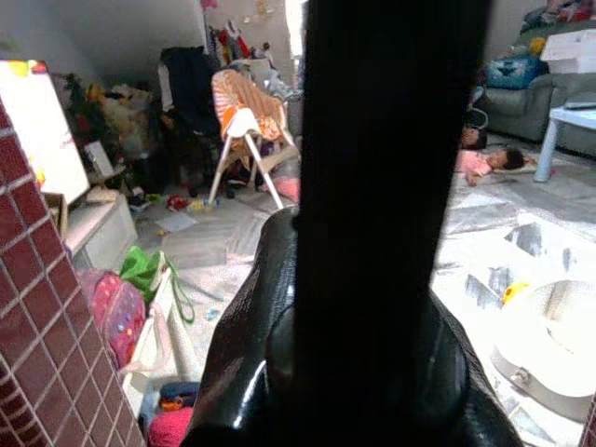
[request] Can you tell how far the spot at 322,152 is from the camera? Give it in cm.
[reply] Estimated at 5.8 cm.
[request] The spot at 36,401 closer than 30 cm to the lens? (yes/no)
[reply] no
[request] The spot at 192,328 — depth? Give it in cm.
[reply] It's 134.7 cm away.
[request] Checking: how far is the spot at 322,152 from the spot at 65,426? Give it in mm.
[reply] Straight line: 533 mm.
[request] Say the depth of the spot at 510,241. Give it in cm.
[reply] Close to 157.8 cm.
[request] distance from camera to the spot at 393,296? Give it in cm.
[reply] Roughly 6.3 cm.
